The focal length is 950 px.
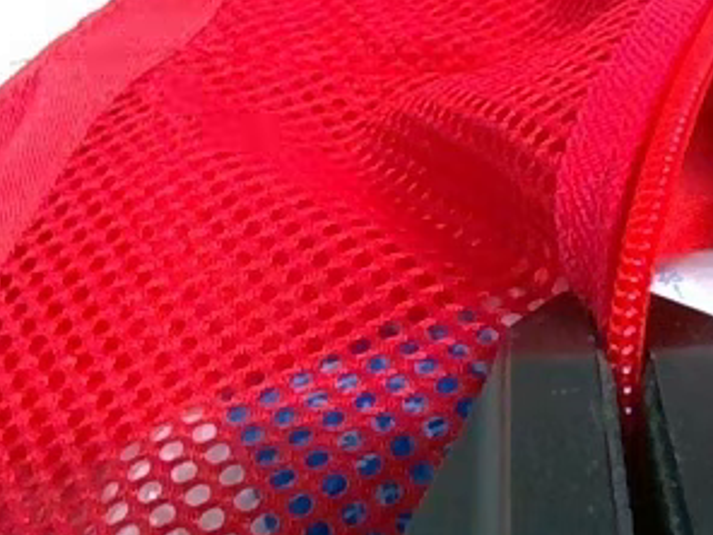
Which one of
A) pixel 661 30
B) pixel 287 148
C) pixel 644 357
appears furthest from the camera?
pixel 287 148

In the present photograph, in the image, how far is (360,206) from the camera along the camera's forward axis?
0.420 ft

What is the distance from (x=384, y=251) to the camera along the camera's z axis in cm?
12.1

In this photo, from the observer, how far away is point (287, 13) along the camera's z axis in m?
0.168

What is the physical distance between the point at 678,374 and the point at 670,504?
0.012 meters

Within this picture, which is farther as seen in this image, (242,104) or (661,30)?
(242,104)

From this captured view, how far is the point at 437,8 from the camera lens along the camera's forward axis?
0.155 m

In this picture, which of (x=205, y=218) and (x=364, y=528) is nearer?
(x=364, y=528)

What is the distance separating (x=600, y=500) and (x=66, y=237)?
101mm

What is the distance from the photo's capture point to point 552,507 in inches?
2.40

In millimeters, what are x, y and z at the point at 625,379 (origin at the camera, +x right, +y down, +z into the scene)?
(21, 9, 73)

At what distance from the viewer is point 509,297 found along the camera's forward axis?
10.7 centimetres

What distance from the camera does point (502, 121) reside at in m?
0.111

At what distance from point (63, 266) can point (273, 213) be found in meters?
0.031

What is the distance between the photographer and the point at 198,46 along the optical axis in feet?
0.554

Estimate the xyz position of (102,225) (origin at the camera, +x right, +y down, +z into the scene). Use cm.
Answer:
(-3.5, -0.6, 14.2)

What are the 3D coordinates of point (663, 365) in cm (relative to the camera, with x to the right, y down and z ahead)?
(2.4, 0.8, 7.1)

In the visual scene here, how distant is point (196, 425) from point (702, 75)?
0.068 metres

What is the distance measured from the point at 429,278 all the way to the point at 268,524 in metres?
0.034

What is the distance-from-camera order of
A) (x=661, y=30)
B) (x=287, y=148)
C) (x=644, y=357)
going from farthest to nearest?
(x=287, y=148)
(x=661, y=30)
(x=644, y=357)

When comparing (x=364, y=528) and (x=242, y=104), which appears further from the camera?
(x=242, y=104)

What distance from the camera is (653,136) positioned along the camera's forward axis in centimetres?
8.4
